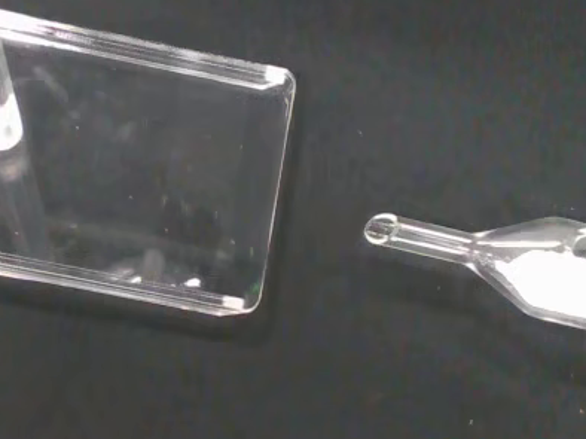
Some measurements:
Operator: what is distance between the spot at pixel (384, 231) and the spot at pixel (278, 319)
Report lengths in centimeters. Roughly is fine.
Robot: approx. 5 cm
Operator: Give me the range from the camera to the spot at pixel (360, 58). Report lengths in centimeters. Roughly is fine.
Robot: approx. 35 cm
Operator: What's the depth of the spot at pixel (103, 337) in this frame (centimeters)? Roughly is fine.
Robot: approx. 30 cm
